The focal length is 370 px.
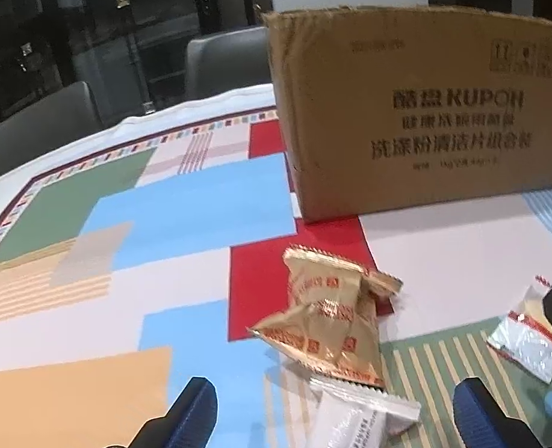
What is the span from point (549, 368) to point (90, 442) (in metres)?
0.25

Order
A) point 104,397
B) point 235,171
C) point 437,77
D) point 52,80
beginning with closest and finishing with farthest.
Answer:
point 104,397 → point 437,77 → point 235,171 → point 52,80

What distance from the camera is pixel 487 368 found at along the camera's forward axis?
0.15 m

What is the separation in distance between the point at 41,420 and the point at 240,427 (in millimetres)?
138

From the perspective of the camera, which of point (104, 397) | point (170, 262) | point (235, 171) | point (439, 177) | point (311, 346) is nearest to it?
point (311, 346)

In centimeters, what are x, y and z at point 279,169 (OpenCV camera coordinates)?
(0.2, -5.3, 36.2)

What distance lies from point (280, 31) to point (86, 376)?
23.7 centimetres

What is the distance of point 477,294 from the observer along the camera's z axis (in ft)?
0.64

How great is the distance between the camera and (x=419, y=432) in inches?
5.41

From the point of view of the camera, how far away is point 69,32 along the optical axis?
127.2cm

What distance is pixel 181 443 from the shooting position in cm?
8.3

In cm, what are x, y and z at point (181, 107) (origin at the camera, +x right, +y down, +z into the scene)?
(-18.2, -22.2, 66.4)

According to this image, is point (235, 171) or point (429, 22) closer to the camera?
point (429, 22)

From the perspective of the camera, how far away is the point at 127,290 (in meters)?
0.26

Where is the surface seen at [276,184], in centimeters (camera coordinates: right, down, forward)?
(0.0, -3.6, 33.8)

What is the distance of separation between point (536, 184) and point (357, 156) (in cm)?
16.7

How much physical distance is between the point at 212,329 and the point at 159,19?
359.4cm

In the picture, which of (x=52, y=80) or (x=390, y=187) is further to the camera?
(x=52, y=80)

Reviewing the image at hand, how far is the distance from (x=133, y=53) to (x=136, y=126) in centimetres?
99.5

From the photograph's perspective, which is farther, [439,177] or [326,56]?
[439,177]

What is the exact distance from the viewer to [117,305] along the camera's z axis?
246mm

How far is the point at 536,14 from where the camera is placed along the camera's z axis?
1.72 metres

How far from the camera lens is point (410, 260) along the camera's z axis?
0.749 ft
